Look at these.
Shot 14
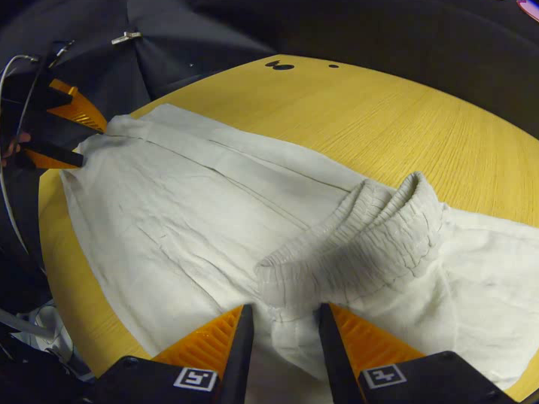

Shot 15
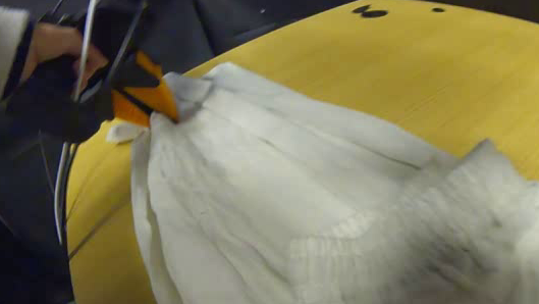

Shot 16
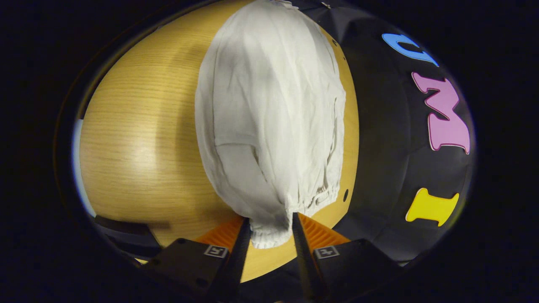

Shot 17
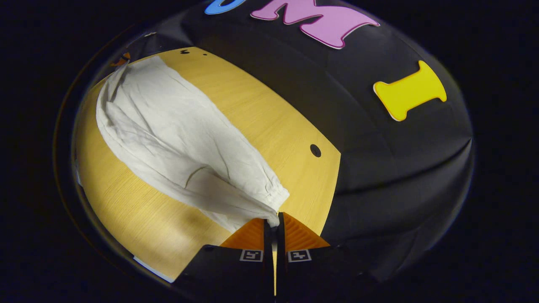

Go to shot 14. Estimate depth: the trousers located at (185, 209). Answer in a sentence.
The camera sees the trousers located at (185, 209) at a depth of 0.225 m.
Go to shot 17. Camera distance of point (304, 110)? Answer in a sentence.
The estimated depth of point (304, 110) from the camera is 0.512 m.
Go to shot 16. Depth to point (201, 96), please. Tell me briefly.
The depth at point (201, 96) is 0.094 m.
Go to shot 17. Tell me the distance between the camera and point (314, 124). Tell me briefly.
Measured from the camera, point (314, 124) is 0.534 m away.
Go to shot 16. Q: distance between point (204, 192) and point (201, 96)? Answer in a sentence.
In the real scene, point (204, 192) and point (201, 96) are separated by 0.099 m, point to point.
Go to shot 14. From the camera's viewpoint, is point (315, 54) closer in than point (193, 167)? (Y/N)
N
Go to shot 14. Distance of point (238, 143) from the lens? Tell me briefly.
In camera coordinates, point (238, 143) has a depth of 0.279 m.
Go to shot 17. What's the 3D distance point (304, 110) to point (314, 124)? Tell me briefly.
The distance from point (304, 110) to point (314, 124) is 0.075 m.
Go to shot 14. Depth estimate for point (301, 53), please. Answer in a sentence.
From where the picture was taken, point (301, 53) is about 0.586 m away.
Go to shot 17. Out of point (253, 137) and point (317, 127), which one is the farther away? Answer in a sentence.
Measured from the camera, the farther of point (253, 137) and point (317, 127) is point (317, 127).
